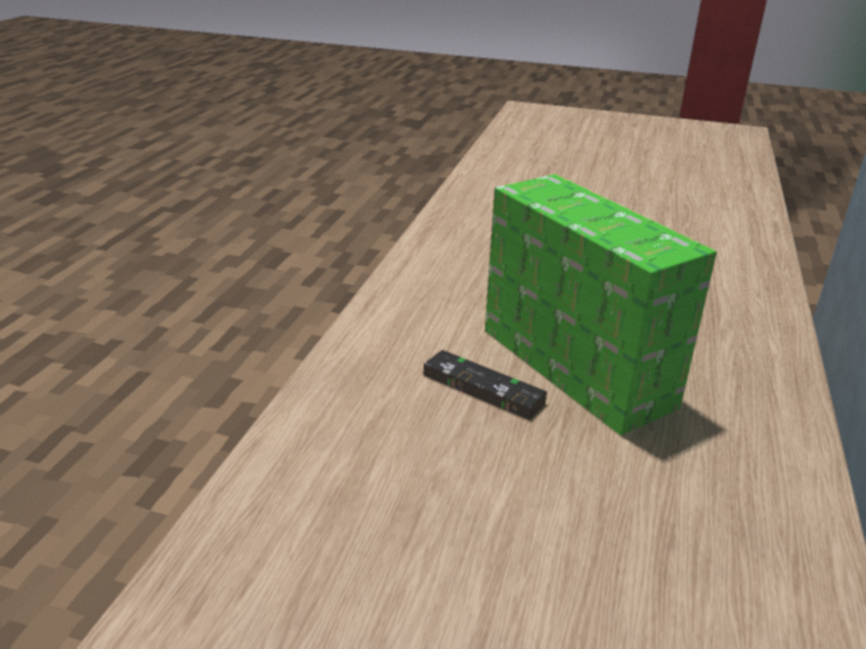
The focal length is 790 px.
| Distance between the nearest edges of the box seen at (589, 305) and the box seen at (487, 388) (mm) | 26 millimeters |
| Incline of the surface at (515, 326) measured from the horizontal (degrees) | 90° |
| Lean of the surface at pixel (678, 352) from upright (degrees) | 0° |
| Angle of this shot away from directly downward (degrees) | 59° |
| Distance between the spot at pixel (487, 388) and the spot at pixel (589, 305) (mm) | 124 millimeters |
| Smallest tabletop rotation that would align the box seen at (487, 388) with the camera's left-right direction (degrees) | 35° |
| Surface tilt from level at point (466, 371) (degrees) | 0° |
